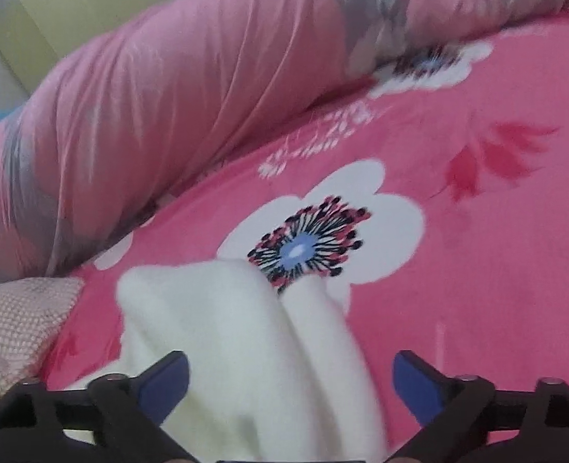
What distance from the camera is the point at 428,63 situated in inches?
22.61

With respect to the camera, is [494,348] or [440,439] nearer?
[440,439]

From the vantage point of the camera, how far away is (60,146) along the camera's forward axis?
547 mm

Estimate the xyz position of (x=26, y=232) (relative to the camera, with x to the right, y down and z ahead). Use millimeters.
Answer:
(-470, -7, 595)

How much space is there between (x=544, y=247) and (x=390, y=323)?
121mm

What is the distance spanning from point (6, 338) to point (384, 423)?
551 millimetres

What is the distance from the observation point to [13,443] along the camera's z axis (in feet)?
0.170

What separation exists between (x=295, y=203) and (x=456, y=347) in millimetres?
260

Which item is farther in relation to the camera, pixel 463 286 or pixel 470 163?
pixel 470 163

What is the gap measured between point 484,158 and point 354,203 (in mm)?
136

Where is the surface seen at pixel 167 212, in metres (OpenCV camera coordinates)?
(-0.188, -0.033, 0.608)

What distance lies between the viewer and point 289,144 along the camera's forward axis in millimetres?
559

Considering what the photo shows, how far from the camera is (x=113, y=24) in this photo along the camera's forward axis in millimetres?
1656

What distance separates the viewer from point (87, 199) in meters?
0.589

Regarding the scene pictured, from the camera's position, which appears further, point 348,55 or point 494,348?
point 348,55

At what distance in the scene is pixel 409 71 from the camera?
585 mm

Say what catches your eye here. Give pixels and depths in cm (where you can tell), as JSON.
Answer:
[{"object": "rolled pink quilt", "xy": [171, 96], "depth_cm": 52.9}, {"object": "cream sweater", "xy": [254, 350]}]

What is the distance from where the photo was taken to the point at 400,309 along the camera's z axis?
25.2 cm
